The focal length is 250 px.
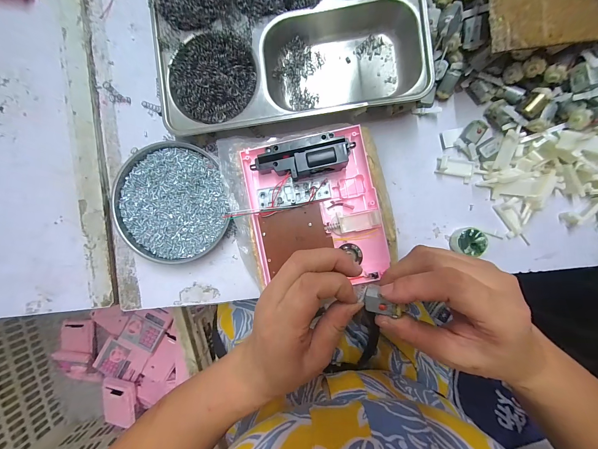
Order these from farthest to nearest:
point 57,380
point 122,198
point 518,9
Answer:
point 57,380 > point 122,198 > point 518,9

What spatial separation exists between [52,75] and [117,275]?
25.3 cm

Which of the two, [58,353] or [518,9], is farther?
[58,353]

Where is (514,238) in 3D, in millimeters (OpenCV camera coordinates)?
(253, 17, 297)

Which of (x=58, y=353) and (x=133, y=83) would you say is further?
(x=58, y=353)

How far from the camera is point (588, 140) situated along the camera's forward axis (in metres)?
0.276

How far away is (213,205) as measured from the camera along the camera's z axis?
300 mm

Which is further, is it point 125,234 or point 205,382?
point 125,234

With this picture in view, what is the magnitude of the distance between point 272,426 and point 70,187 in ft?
1.139

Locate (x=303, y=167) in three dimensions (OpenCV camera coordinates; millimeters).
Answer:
(4, -55, 247)

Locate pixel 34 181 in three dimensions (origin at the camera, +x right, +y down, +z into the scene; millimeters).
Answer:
(-324, -53, 311)

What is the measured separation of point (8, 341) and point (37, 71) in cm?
110.6

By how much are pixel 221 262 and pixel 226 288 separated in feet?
0.109

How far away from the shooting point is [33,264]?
0.315 metres

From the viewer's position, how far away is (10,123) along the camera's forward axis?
0.314 metres

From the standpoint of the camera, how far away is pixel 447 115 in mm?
301

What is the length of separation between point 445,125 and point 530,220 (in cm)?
14.7

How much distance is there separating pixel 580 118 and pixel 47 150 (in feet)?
1.939

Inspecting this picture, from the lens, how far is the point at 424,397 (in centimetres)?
29.0

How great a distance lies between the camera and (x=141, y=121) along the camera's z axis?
0.311 m

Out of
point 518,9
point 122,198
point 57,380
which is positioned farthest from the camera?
point 57,380

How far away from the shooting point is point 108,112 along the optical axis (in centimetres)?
31.3

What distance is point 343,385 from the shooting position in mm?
284
